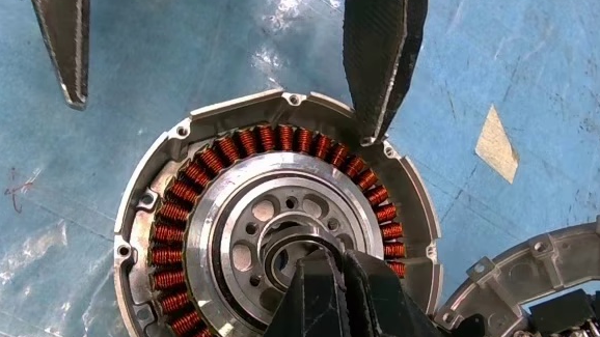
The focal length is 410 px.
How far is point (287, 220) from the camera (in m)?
0.112
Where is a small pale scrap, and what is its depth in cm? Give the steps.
Position in the image: (494, 147)
Edge pixels: (483, 127), (511, 183)
Size in the image = √((511 − 483)² + (183 − 127)²) = 63 px
Physical size ≈ 2.8 cm
Depth = focal length × physical size / size in the image = 410 × 2.8 / 63 = 18.2 cm
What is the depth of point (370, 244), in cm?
12.0
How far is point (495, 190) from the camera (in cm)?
17.9
